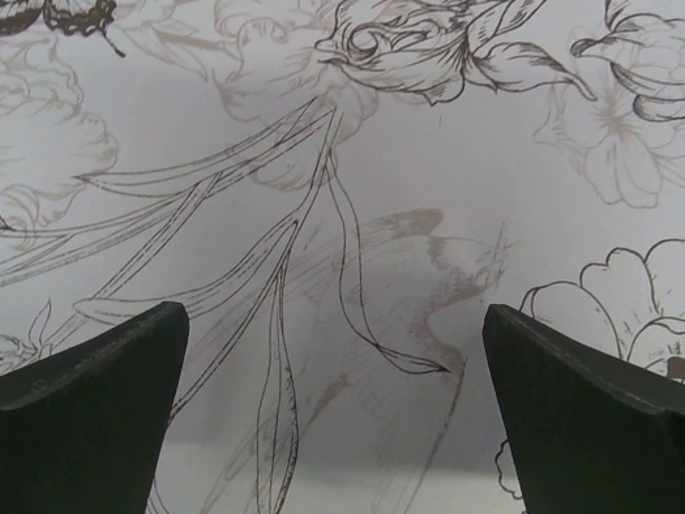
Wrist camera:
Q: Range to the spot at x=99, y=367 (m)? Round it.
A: 0.10 m
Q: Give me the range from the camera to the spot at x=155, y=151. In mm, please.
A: 176 mm
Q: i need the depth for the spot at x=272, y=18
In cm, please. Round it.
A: 18 cm
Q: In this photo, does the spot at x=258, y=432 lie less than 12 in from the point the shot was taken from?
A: yes
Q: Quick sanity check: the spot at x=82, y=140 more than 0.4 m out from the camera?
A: no
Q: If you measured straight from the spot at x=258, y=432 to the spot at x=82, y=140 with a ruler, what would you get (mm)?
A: 118 mm
